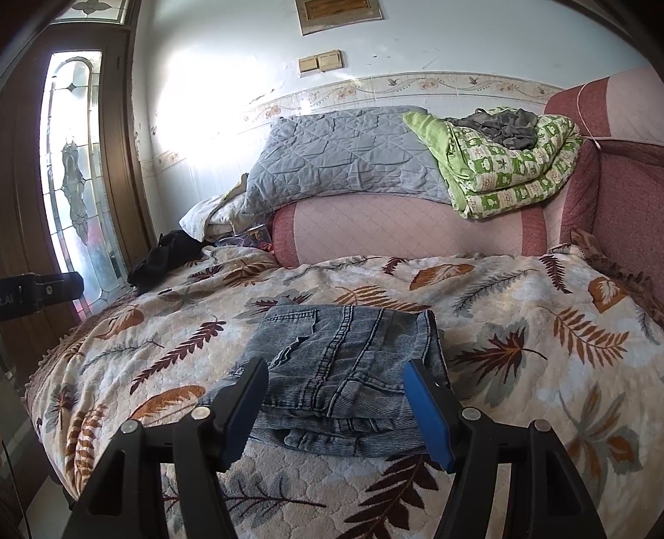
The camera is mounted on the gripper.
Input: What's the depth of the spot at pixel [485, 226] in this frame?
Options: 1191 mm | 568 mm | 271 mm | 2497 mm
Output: 568 mm
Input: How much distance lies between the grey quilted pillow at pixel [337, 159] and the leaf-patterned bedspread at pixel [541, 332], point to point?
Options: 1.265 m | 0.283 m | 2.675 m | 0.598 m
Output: 0.598 m
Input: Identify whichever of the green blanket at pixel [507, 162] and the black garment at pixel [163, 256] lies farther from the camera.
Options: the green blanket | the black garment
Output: the black garment
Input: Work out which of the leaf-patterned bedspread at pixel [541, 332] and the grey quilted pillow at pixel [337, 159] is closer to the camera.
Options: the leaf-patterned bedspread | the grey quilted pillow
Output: the leaf-patterned bedspread
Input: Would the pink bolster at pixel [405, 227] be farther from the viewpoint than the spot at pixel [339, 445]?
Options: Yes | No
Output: Yes
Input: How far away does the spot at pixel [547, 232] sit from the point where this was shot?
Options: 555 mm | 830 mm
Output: 555 mm
